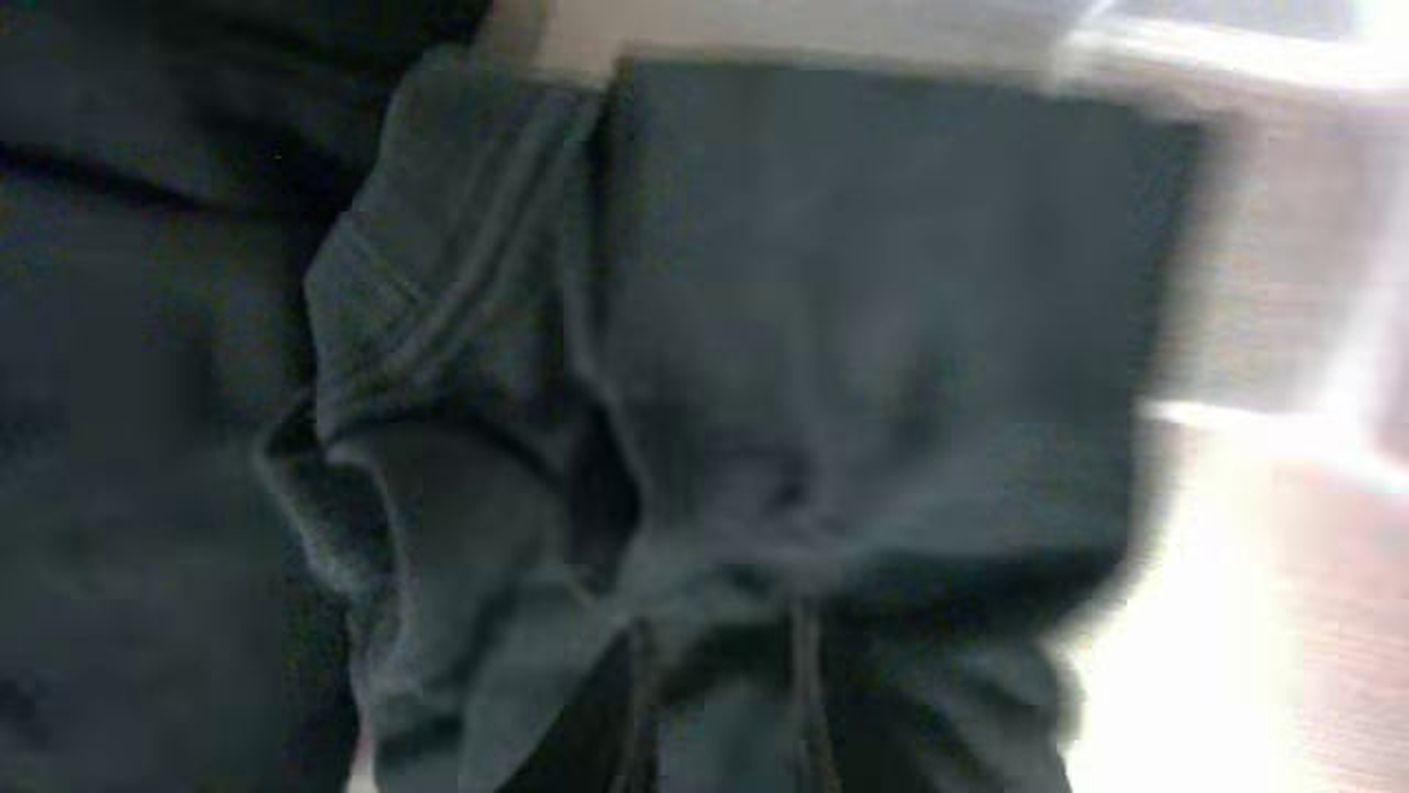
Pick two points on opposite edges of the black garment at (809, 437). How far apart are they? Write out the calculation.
Real span ≈ 17.2 cm
Opposite edges: (286, 416), (1131, 451)
Span in pixels = √((1131 − 286)² + (451 − 416)²) = 846 px
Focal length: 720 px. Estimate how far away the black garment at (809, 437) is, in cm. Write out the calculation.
Depth = focal length × real span / span in pixels = 720 × 17.2 / 846 = 14.6 cm
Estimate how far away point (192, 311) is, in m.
0.157
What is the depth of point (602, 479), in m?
0.138
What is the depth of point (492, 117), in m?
0.137
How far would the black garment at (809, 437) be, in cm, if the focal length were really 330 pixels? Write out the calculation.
Depth = focal length × real span / span in pixels = 330 × 17.2 / 846 = 6.7 cm
